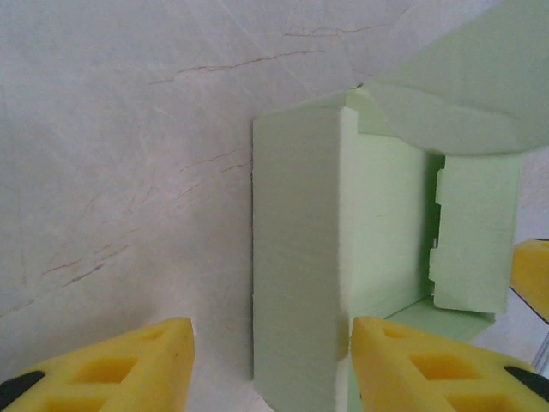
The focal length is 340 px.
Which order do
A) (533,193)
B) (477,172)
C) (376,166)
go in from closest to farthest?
1. (376,166)
2. (477,172)
3. (533,193)

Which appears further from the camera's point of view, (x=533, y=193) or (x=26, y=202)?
(x=533, y=193)

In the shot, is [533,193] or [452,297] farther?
[533,193]

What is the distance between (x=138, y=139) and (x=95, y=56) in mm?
22

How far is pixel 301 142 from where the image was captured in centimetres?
9.5

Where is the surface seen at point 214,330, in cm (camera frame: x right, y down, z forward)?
(-1.9, 4.2, 11.5)

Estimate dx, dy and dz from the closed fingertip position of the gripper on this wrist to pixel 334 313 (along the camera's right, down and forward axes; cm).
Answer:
(1.7, -0.6, 0.0)

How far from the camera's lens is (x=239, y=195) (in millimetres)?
116

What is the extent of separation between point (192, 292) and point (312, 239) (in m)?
0.04

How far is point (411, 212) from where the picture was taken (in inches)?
7.25

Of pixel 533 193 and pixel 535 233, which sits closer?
pixel 533 193

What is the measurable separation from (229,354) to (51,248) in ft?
0.23

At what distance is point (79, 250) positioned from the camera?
0.09m

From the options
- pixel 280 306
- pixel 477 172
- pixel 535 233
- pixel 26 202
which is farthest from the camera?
pixel 535 233

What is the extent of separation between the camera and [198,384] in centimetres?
11.4

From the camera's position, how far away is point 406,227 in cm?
18.2

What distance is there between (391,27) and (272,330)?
149 mm

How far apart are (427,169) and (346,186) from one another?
12.3 cm

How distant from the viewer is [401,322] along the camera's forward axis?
0.18m

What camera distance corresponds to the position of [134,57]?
0.09m

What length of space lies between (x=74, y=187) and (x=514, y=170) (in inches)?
7.83

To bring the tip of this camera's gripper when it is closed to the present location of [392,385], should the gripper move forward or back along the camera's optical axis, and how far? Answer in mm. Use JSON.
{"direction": "back", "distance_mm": 28}

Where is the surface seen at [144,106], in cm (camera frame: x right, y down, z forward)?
(-3.4, -2.7, 9.2)

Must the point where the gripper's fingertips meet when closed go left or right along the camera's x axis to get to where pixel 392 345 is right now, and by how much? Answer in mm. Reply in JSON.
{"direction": "right", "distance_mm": 25}

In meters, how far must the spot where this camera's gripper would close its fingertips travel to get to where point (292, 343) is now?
0.02

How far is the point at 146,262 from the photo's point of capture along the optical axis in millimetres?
97

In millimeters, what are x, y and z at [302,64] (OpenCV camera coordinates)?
(12, -54, 127)
